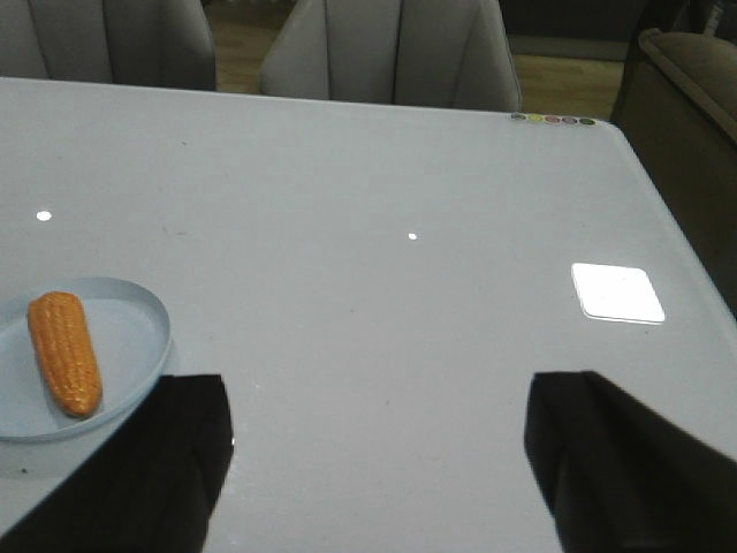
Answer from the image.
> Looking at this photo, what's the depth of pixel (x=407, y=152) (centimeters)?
84.9 centimeters
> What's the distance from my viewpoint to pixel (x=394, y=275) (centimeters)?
62.8 centimeters
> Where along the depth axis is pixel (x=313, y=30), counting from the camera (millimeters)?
1059 millimeters
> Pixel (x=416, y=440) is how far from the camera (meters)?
0.467 meters
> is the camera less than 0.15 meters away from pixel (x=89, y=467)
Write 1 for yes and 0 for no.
1
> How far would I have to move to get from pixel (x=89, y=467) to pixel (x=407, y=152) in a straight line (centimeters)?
79.5 centimeters
